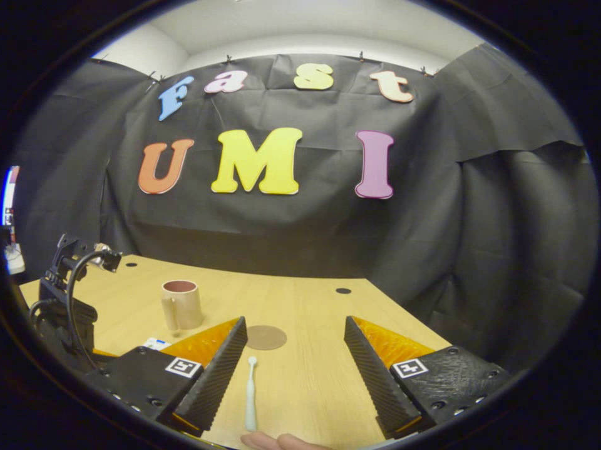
Is the spot at [198, 189] nearer the camera than the mug seen at [182, 305] is?
A. No
B. Yes
A. No
If I drew a straight line from the spot at [198, 189] to the mug seen at [182, 305], how long would it be?
A. 57.9 centimetres
B. 170.6 centimetres
C. 83.0 centimetres
D. 119.0 centimetres
A. 57.9 centimetres
What depth would a depth sensor at the camera report for the spot at [371, 226]?
A. 72.8 centimetres
B. 128.8 centimetres
C. 402.7 centimetres
D. 227.7 centimetres
A. 72.8 centimetres
